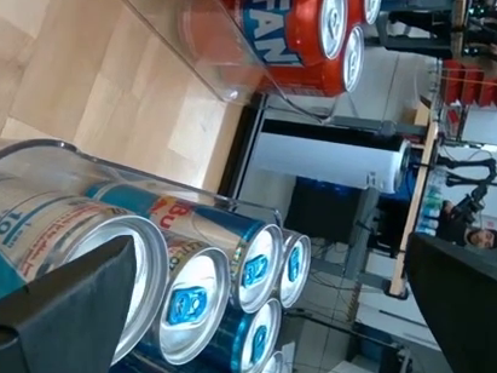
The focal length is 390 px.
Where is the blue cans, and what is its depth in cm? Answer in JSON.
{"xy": [211, 290], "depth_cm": 18.3}
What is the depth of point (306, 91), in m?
0.361
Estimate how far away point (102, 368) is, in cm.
8.7
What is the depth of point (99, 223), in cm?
11.8
